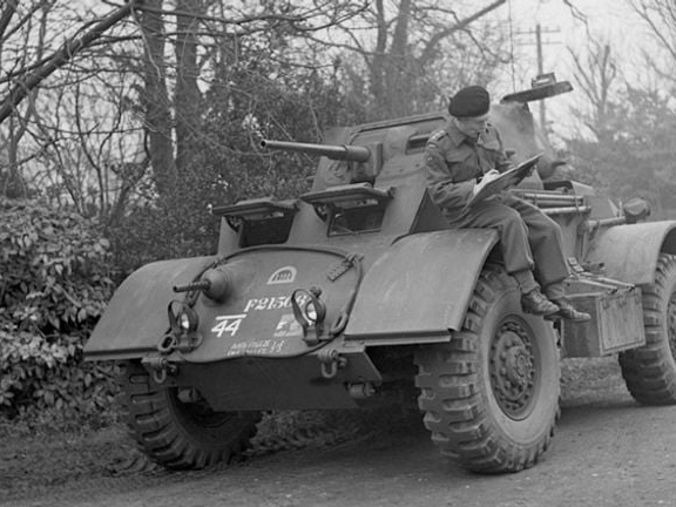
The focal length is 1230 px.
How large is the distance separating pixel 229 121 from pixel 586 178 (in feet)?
21.9

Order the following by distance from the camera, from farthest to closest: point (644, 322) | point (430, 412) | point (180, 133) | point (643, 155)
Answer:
point (643, 155) > point (180, 133) > point (644, 322) > point (430, 412)

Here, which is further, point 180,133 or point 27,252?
point 180,133

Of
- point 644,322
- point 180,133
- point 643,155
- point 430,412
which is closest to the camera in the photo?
point 430,412

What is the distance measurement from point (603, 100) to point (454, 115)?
25.4 metres

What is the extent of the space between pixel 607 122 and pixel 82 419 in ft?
68.6

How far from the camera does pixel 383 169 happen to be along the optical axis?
859cm

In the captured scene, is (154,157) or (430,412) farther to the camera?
(154,157)

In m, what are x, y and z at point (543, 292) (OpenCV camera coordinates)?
(1.27, 0.24, 7.62)

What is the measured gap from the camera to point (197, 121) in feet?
37.9

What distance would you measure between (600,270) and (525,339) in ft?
5.84

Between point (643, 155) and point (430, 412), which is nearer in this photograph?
point (430, 412)

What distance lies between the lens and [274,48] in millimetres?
9988

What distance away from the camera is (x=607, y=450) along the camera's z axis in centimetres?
749

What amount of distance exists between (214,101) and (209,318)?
4.63 meters

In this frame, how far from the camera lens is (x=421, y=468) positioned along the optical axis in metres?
7.54

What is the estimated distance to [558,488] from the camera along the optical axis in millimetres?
6459

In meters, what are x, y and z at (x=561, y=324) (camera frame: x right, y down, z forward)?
(1.49, 0.47, 8.21)

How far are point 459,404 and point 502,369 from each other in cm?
56

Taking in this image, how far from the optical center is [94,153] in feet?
43.1

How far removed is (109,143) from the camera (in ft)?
42.0

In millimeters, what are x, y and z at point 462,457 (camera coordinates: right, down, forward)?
(696, 1134, 6858)

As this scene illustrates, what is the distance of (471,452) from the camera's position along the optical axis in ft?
22.3
